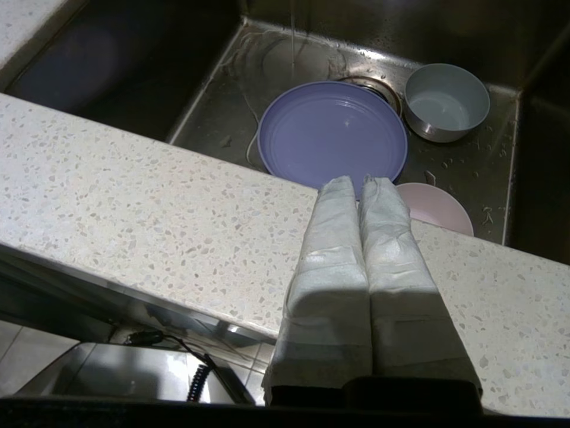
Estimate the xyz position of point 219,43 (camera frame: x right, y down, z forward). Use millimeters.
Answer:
(-97, -259, 589)

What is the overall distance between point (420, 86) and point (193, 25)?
32.8 cm

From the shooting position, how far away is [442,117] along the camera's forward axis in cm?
53.5

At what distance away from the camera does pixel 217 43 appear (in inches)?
22.89

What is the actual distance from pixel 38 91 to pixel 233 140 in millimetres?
242

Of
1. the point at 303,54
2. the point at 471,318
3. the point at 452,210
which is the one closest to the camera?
the point at 471,318

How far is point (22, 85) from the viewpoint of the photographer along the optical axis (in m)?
0.32

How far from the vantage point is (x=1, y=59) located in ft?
0.99

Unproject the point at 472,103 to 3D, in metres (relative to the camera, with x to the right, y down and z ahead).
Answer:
(0.271, -0.159, 0.527)

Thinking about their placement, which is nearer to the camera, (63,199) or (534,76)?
(63,199)

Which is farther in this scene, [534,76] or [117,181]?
[534,76]

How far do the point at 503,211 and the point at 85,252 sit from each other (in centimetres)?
45.7

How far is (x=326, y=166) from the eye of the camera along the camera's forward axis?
0.50 meters

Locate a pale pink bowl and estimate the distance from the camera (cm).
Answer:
(442,207), 44.1 cm

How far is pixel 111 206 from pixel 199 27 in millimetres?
376

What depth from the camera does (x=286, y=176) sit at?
1.613ft

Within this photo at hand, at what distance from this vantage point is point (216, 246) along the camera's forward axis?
231 mm

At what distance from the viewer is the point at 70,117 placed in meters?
0.28

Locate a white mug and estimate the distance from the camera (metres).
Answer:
[445, 102], 0.545 metres

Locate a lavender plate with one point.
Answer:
(333, 134)
